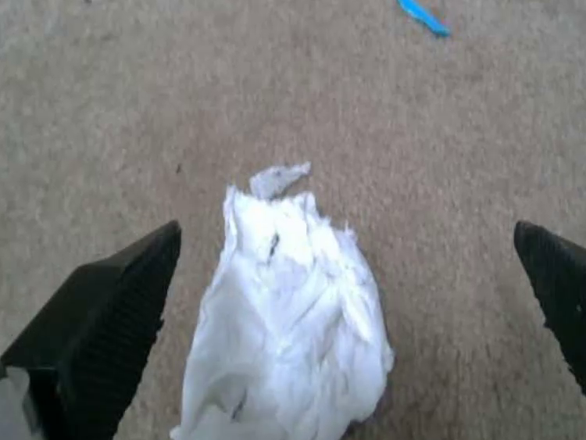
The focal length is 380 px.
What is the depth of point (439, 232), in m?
0.178
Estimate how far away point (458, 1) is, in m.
0.254
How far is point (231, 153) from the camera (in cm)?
19.2
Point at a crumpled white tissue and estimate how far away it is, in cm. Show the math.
Location: (286, 331)
Edges: (199, 311), (394, 357)
Span in the image = sqrt((394 - 199)^2 + (357 - 311)^2) = 200 px
Physical span ≈ 7.4 cm
Depth = focal length * physical span / span in the image = 380 * 7.4 / 200 = 14.1 cm
